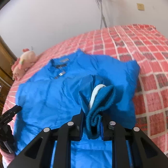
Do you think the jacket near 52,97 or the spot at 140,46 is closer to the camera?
the jacket near 52,97
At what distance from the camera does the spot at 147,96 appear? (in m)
around 0.134m
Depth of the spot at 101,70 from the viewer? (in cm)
around 19.4cm
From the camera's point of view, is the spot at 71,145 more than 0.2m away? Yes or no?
no
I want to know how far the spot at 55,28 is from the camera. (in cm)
around 80.7cm
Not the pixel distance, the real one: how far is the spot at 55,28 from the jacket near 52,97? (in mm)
around 1030mm
